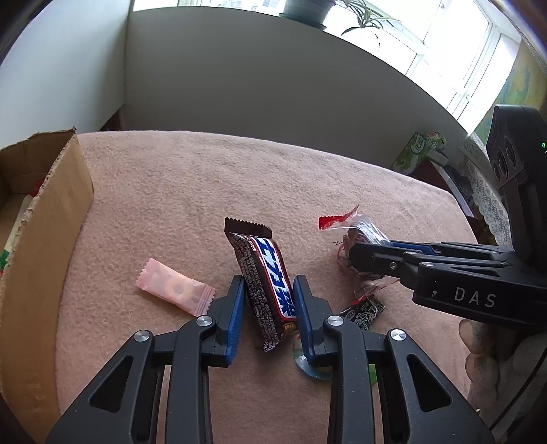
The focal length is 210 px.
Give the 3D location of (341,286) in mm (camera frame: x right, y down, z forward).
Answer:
(56, 46, 151)

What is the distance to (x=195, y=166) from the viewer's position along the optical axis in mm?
183

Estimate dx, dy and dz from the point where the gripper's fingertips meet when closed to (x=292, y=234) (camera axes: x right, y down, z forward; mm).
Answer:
(19, -29, 38)

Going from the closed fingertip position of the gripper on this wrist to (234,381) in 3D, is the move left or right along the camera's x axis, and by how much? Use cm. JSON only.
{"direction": "left", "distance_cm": 2.0}

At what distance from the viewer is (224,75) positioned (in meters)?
0.475

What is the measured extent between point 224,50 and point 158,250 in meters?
0.576

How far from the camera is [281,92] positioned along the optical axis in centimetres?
54.6

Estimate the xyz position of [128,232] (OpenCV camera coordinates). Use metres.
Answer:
(-0.102, 0.004, 0.127)

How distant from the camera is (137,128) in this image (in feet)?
1.808

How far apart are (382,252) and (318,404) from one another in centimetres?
10.6

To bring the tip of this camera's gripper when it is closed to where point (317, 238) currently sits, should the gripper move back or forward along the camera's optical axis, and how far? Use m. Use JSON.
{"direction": "forward", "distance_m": 0.042}

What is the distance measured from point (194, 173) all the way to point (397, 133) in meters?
0.859

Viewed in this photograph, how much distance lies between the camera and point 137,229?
0.131 metres

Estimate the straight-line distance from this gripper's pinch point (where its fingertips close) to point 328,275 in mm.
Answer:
51

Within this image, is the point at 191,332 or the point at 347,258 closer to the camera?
the point at 191,332

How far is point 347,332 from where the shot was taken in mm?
67

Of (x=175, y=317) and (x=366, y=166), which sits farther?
(x=366, y=166)

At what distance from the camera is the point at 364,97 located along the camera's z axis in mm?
567

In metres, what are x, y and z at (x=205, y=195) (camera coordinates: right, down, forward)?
(-0.053, -0.026, 0.167)

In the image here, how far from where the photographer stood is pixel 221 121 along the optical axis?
1.973 ft

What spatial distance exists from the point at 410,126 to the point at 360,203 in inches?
30.01

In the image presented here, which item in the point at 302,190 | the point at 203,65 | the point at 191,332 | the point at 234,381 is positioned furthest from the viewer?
the point at 203,65

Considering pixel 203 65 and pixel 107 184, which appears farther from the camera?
pixel 203 65

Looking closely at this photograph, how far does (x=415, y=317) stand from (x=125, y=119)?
2.764ft

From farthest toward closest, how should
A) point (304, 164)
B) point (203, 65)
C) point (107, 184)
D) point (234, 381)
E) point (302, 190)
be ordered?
point (203, 65) → point (304, 164) → point (302, 190) → point (107, 184) → point (234, 381)

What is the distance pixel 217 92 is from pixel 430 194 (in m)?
0.605

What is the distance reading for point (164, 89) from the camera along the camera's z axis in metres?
0.471
